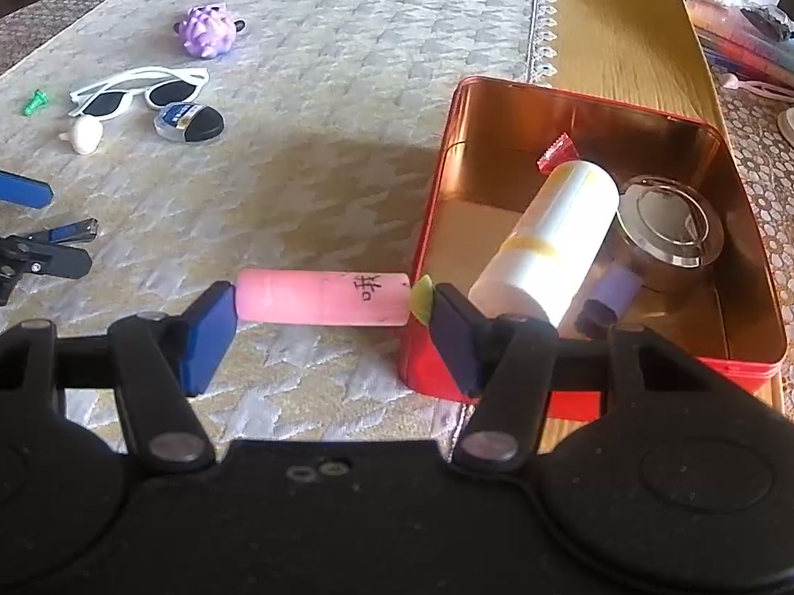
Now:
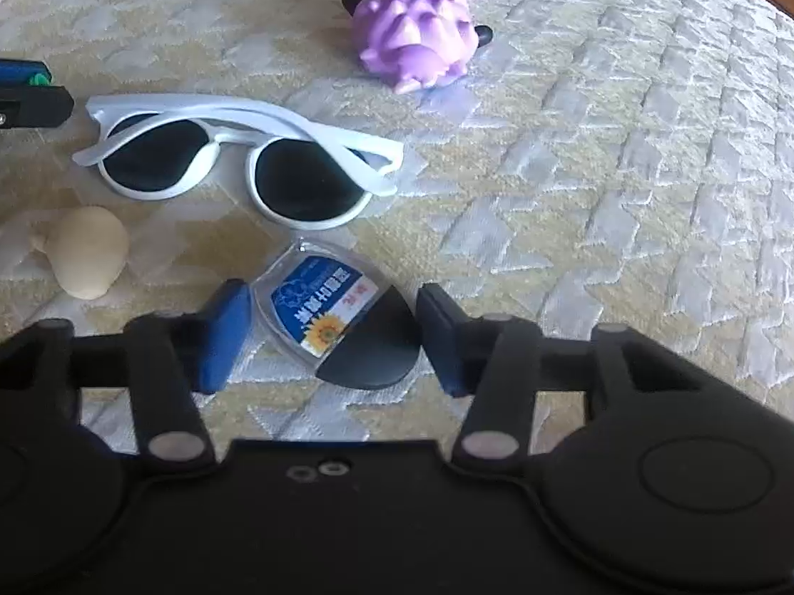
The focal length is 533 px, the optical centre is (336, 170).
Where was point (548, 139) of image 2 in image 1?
[281, 57]
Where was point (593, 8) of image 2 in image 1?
[314, 2]
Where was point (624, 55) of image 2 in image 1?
[330, 16]
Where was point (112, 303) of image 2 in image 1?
[98, 152]
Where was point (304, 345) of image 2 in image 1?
[176, 128]
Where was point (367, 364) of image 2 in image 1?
[202, 129]
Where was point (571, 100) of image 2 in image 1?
[295, 41]
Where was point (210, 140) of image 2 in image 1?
[128, 93]
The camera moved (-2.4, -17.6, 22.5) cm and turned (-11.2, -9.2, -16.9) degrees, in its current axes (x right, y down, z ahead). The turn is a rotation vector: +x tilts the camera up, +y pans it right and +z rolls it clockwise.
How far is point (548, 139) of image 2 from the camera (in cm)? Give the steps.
Same point in image 1: (281, 57)
Lens distortion: too large to triangulate
Depth ≈ 21.7 cm
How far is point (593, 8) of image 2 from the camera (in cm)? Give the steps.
Same point in image 1: (314, 2)
Lens distortion: too large to triangulate
Depth ≈ 28.2 cm
